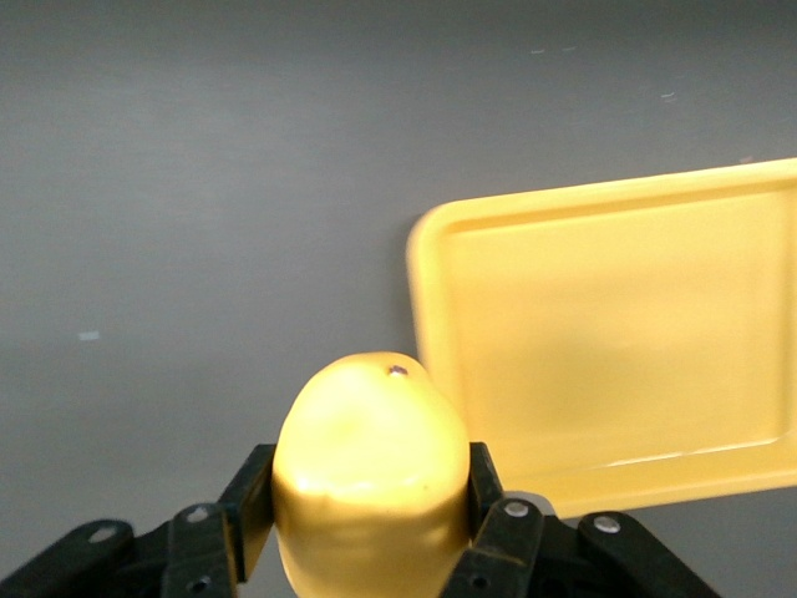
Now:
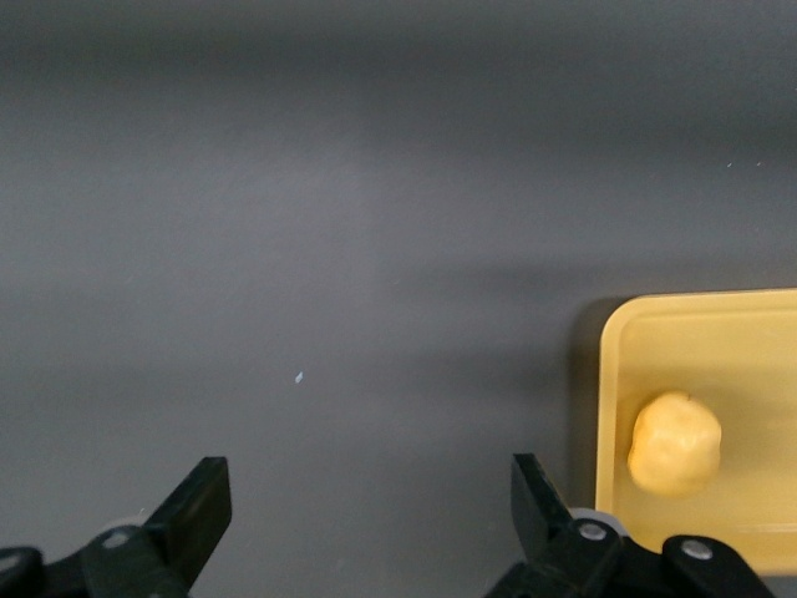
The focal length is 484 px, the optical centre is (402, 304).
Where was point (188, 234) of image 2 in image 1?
out of view
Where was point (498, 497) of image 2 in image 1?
hidden
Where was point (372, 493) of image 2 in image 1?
[195, 462]
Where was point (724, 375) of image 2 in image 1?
[561, 288]
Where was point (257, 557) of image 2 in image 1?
hidden
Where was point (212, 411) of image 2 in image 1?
out of view
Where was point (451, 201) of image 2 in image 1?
[229, 115]
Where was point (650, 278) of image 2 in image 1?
[465, 185]
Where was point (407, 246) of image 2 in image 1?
[189, 171]
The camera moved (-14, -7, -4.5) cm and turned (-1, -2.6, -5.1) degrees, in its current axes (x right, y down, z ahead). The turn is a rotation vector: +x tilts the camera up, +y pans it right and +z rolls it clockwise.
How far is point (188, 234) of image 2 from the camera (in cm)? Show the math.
Match in image 1: out of view, so can't triangulate
Depth ≈ 41.8 cm
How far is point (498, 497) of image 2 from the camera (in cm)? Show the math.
Match in image 1: hidden, so can't triangulate
Depth ≈ 46.1 cm
